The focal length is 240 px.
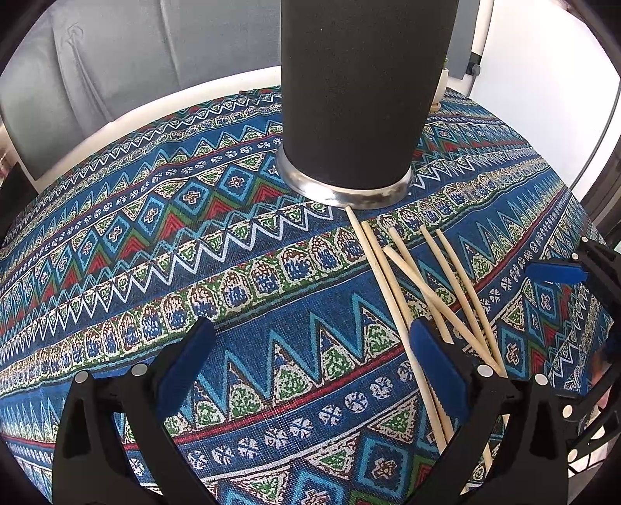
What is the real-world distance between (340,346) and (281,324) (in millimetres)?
32

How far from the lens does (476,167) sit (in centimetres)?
20.7

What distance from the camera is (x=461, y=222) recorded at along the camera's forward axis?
0.160 m

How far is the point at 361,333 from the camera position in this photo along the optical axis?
0.382 ft

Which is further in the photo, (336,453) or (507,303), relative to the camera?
(507,303)

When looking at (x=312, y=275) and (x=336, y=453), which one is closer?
(x=336, y=453)

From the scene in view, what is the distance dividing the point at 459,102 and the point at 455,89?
0.307 m

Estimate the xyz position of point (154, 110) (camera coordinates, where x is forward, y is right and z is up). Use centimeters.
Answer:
(30.3, -27.7, 25.4)

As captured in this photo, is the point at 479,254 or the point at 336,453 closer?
the point at 336,453

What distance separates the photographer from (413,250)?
5.68 inches

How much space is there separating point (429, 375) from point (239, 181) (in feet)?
0.575

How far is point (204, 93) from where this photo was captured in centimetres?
33.0

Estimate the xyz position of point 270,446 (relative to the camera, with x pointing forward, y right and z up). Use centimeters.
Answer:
(8.4, -1.8, -9.0)

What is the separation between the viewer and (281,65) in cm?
11.4

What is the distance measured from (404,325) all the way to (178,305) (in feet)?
0.408

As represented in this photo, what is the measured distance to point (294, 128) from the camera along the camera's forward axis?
5.51 inches

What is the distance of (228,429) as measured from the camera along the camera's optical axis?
0.087 metres

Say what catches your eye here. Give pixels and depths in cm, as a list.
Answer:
- bench (117, 272): 12.7 cm
